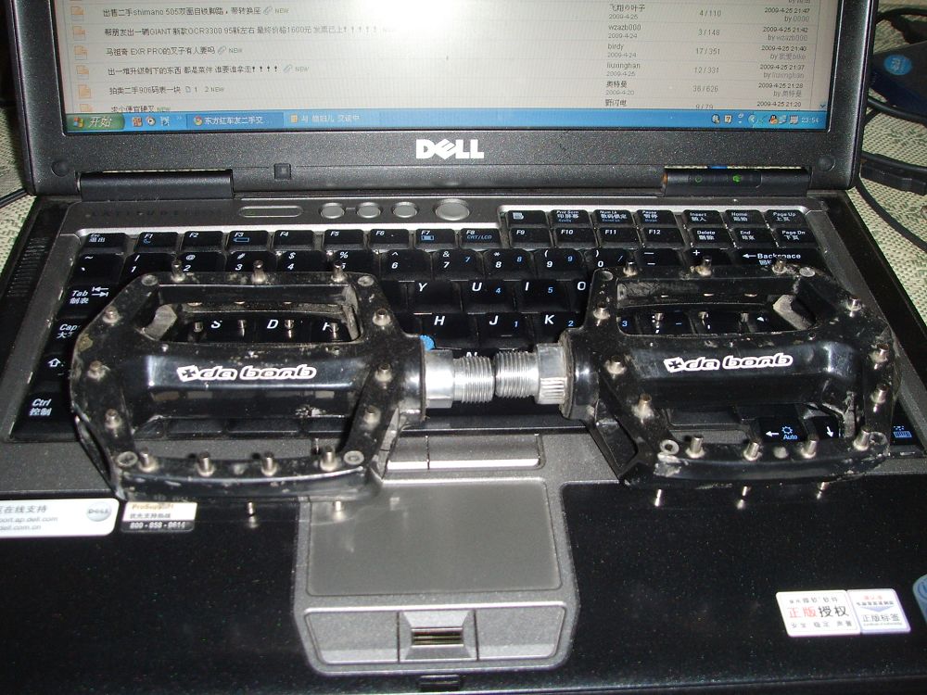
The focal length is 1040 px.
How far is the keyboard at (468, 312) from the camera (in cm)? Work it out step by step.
Endpoints: (34, 369), (807, 215)
Actual span ≈ 27.6 cm
Span in the image = √((807 − 34)² + (369 − 215)²) = 788 px
Depth = focal length × actual span ÷ span in the image = 1040 × 27.6 ÷ 788 = 36.4 cm
